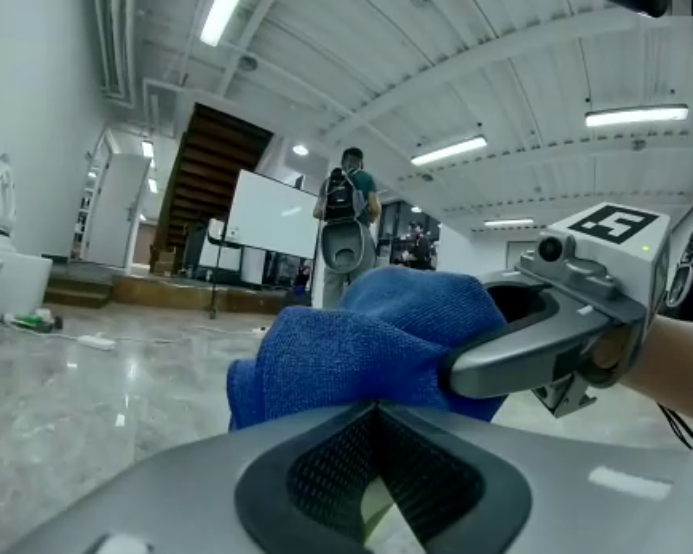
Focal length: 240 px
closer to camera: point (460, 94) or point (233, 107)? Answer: point (460, 94)
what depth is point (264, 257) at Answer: 336 centimeters
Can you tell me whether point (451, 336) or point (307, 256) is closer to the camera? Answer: point (451, 336)
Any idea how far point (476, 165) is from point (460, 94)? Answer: 153 centimeters
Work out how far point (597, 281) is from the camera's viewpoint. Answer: 9 centimeters
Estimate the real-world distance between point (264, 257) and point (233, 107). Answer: 212 centimeters
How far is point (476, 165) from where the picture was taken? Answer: 348 centimeters
